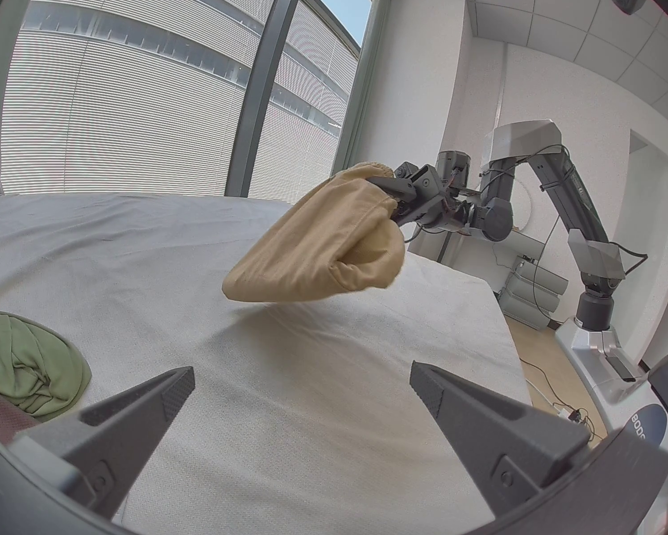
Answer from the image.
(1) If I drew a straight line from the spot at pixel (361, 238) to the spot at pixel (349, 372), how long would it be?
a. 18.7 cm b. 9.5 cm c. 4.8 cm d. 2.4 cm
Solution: a.
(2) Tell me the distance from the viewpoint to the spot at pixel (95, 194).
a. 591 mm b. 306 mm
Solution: a.
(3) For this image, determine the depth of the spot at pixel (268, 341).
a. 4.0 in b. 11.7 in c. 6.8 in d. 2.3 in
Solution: b.
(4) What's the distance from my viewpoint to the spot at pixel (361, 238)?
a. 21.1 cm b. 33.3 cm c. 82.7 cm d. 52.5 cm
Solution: a.
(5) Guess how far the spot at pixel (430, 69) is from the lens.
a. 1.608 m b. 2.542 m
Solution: a.
